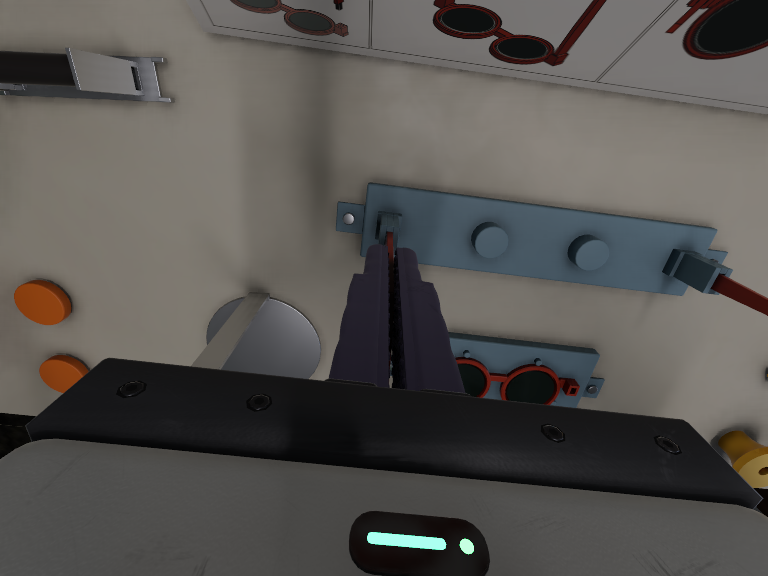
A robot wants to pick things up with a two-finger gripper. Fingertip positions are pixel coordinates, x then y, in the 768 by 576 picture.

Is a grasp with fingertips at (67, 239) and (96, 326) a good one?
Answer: No

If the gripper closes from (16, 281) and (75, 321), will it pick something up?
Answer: Yes

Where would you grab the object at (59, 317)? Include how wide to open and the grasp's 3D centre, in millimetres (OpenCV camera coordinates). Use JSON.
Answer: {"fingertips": [[18, 270], [74, 327]], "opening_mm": 64, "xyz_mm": [-302, 11, 326]}

